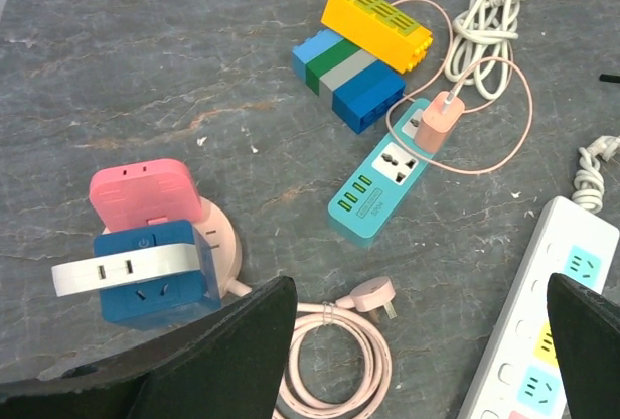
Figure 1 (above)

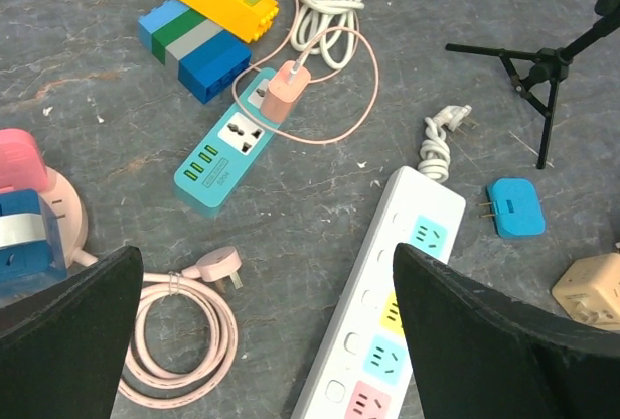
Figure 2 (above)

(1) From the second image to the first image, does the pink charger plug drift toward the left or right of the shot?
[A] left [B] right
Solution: B
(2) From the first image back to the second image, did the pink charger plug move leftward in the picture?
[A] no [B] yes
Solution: B
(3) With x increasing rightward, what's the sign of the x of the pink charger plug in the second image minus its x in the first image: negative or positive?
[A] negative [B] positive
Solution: A
